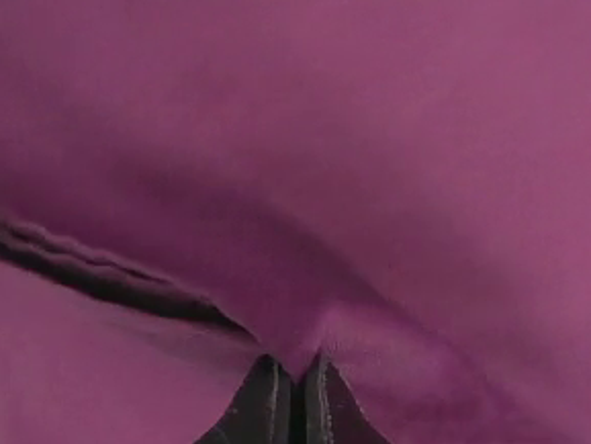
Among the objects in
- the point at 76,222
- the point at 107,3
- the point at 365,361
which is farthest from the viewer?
the point at 365,361

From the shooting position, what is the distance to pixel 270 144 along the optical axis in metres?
0.218

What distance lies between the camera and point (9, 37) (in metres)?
0.197

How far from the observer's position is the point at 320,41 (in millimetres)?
208

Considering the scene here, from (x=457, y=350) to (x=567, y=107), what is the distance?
3.23 inches

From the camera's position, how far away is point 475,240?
239 millimetres

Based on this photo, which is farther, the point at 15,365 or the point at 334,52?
the point at 15,365

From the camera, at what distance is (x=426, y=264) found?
240 millimetres

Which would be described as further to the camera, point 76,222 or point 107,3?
point 76,222

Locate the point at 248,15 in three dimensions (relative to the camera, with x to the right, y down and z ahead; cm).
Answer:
(-1.2, -5.1, 20.3)

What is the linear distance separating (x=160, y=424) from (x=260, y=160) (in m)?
0.090

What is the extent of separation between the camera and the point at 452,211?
0.233m

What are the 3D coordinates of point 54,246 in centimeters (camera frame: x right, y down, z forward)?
(-6.6, 0.7, 22.0)

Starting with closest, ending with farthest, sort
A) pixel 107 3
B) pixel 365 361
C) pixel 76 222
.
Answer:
pixel 107 3, pixel 76 222, pixel 365 361

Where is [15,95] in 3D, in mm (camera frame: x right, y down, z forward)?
(-69, -31, 203)

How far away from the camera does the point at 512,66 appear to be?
8.60 inches

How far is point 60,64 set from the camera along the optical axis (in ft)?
0.660

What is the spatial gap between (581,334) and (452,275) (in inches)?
2.07

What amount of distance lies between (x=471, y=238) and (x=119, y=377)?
11.3 cm

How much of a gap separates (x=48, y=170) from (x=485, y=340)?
14.2 cm

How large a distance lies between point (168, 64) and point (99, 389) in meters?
0.100

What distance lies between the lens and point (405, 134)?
221 millimetres

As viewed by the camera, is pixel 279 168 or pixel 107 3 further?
pixel 279 168
